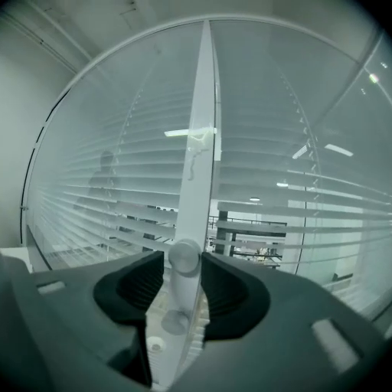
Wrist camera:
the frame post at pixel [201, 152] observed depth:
4.7 inches
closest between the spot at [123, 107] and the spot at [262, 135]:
the spot at [262, 135]
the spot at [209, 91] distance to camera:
5.0 inches
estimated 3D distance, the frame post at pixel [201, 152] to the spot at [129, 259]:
4.7 inches
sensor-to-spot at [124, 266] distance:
2.4 inches
